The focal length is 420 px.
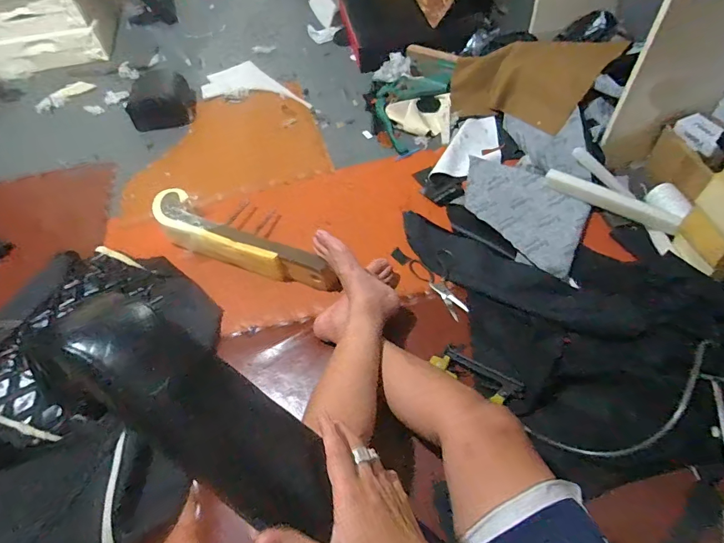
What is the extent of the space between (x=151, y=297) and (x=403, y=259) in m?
0.61

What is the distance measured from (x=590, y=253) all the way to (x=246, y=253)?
32.98 inches

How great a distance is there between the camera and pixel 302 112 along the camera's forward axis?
1366mm

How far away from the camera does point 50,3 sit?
1.53m

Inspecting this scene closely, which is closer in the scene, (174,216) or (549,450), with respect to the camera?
(549,450)

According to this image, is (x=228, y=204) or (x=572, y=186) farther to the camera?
(x=228, y=204)

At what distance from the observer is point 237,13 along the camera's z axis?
71.65 inches

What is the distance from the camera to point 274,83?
4.790 ft

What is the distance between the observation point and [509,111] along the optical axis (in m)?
1.22

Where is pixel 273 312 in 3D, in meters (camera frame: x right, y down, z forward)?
(-0.203, 0.095, 0.980)

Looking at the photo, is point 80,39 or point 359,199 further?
point 80,39

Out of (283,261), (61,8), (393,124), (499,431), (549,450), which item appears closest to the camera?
(499,431)

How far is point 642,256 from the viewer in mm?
992

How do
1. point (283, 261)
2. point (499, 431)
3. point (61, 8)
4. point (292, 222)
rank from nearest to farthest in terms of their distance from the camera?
1. point (499, 431)
2. point (283, 261)
3. point (292, 222)
4. point (61, 8)

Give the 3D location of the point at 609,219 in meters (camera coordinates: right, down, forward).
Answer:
(0.641, -0.134, 1.045)

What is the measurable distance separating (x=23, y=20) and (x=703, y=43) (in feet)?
7.19

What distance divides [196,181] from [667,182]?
1307mm

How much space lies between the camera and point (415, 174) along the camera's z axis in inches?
46.35

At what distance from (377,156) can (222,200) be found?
18.28 inches

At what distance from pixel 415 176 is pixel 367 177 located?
136 mm

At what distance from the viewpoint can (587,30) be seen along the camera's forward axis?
1216 millimetres

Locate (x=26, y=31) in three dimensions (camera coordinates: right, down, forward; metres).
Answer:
(-1.232, -0.884, 1.592)

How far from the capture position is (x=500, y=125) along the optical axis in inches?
48.81
